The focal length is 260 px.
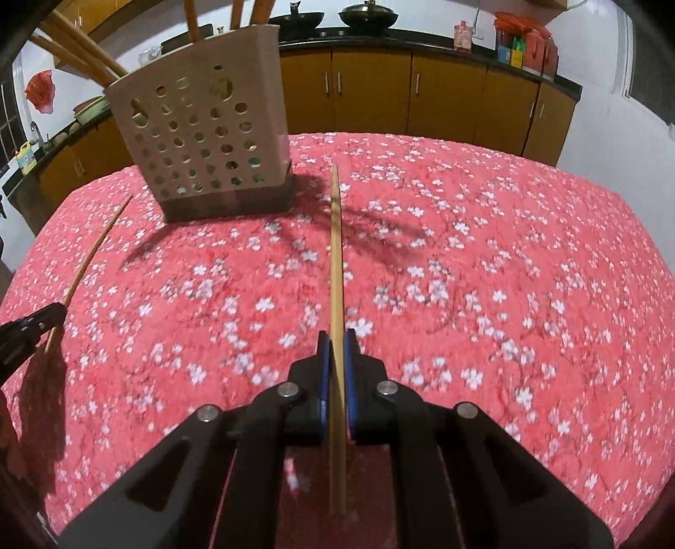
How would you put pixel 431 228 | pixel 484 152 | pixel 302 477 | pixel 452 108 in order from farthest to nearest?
1. pixel 452 108
2. pixel 484 152
3. pixel 431 228
4. pixel 302 477

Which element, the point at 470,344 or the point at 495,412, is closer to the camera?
the point at 495,412

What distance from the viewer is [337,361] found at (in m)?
0.117

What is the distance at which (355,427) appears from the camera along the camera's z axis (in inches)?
2.66

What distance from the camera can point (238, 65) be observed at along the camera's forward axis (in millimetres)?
107

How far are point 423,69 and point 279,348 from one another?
1382mm

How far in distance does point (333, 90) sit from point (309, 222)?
1200 mm

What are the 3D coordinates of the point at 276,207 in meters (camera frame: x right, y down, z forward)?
(-0.048, -0.055, 0.201)

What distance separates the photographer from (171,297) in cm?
15.2

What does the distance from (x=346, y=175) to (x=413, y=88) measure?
1199mm

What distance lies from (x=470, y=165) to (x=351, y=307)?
0.776 feet

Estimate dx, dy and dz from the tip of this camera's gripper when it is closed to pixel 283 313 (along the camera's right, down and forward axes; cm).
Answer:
(-3.1, -1.5, 1.5)

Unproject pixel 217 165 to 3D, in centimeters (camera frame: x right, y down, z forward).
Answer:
(-8.9, -8.2, 16.7)

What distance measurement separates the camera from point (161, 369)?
120 mm

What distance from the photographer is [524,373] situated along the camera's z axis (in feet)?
0.366

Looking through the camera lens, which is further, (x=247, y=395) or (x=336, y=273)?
(x=336, y=273)

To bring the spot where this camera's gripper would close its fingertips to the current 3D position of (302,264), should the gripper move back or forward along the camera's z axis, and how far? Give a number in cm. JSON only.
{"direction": "forward", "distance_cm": 3.7}

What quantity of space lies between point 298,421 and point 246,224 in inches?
6.41

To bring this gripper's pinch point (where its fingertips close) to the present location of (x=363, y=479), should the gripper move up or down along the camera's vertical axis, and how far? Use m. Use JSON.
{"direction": "down", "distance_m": 0.054}

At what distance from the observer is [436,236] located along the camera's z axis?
18.0 centimetres

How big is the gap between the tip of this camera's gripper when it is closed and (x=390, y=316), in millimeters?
34

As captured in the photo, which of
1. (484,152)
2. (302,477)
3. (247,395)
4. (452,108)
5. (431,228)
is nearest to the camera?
(302,477)

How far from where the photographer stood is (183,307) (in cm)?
14.7

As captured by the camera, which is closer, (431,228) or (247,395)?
(247,395)

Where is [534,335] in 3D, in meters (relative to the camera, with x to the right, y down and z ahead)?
(0.125, 0.038, 0.125)

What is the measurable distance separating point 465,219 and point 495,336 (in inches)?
4.17

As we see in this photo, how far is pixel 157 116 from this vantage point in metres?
0.124
